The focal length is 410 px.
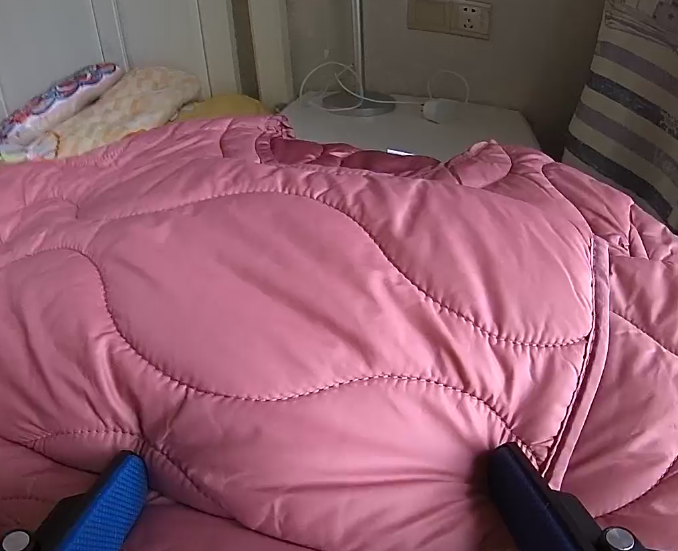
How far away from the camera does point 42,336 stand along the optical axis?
10.7 cm

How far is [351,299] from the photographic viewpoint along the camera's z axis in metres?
0.114

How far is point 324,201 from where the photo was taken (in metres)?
0.143

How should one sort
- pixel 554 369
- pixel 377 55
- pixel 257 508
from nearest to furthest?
pixel 257 508
pixel 554 369
pixel 377 55

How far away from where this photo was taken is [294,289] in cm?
11.7

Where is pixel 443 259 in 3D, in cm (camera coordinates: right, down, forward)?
(3.2, -0.5, 12.4)

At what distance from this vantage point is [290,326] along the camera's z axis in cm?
11.1

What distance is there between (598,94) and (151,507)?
74.5 centimetres

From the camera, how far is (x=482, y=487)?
97 mm

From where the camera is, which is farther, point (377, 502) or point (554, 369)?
point (554, 369)

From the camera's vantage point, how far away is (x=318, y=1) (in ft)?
2.548

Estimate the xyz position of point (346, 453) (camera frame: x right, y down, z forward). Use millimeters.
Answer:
(2, 43, 94)

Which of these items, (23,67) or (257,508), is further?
(23,67)

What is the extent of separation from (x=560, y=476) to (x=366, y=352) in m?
0.069

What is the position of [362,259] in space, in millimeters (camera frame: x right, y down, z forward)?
(7, -5, 122)

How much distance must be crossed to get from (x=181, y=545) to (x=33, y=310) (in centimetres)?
9.2

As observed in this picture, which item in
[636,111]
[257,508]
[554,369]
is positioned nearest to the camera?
[257,508]

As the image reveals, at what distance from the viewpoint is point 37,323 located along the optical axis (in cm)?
11.0

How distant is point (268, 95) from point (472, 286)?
93.6 centimetres

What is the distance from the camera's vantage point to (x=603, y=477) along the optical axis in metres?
0.095

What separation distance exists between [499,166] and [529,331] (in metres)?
0.146

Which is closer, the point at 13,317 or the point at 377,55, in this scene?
the point at 13,317

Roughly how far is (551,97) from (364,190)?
874mm
